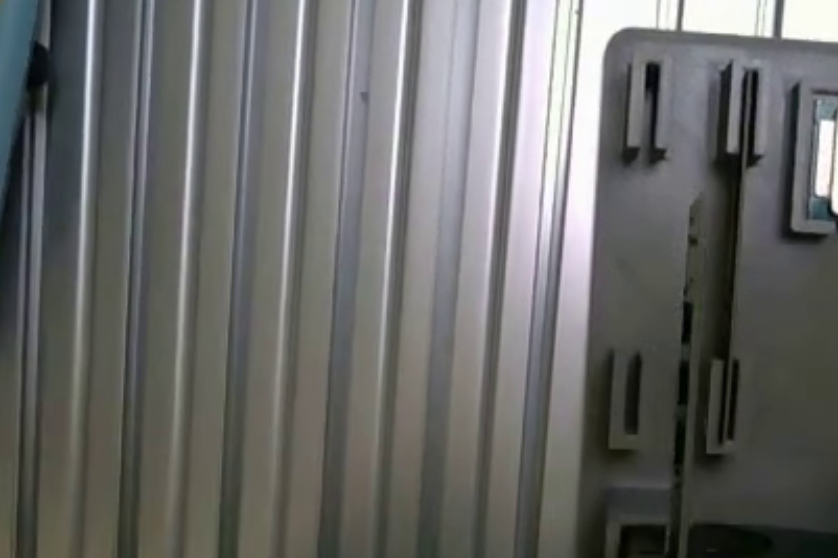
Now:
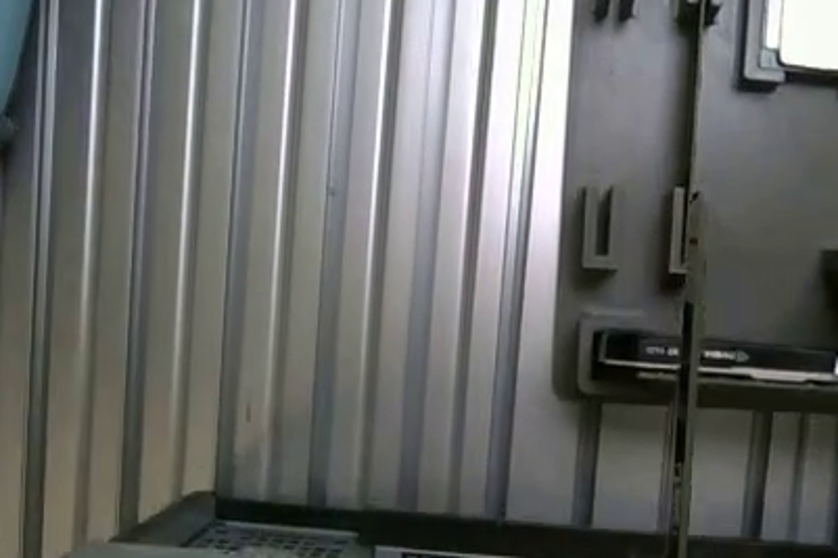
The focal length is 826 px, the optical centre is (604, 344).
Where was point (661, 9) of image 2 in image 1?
[697, 152]
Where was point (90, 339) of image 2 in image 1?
[79, 511]
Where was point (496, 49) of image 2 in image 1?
[514, 193]
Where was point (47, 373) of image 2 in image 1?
[33, 546]
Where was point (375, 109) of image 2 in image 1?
[382, 261]
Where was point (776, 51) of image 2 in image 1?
[826, 199]
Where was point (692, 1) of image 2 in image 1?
[732, 151]
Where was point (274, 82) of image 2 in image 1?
[273, 233]
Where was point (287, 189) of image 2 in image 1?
[287, 349]
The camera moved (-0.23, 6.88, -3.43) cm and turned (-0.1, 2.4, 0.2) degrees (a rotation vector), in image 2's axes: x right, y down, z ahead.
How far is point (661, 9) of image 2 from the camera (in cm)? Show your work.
Same point in image 1: (697, 152)
Lens distortion: small
With the camera's turn undone = (697, 152) rotated by (0.1, -2.4, -0.2) degrees = (661, 151)
Parallax in y = 151 - 9 = 142 px
Pixels from centre = 151 - 344 = -193 px
Depth = (focal length * move down - pixels from centre * move ahead) / parallax = (826 * 6.88 - (-193) * (-3.43)) / 142 = (5682.88 - 661.99) / 142 = 5020.89 / 142 = 35.4 cm
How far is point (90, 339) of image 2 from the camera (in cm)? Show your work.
Same point in image 1: (79, 511)
Lens distortion: small
With the camera's turn undone = (79, 511) rotated by (0.1, -2.4, -0.2) degrees = (30, 516)
Parallax in y = 516 - 339 = 177 px
Pixels from centre = 516 - 344 = 172 px
Depth = (focal length * move down - pixels from centre * move ahead) / parallax = (826 * 6.88 - 172 * (-3.43)) / 177 = (5682.88 - (-589.96)) / 177 = 6272.84 / 177 = 35.4 cm
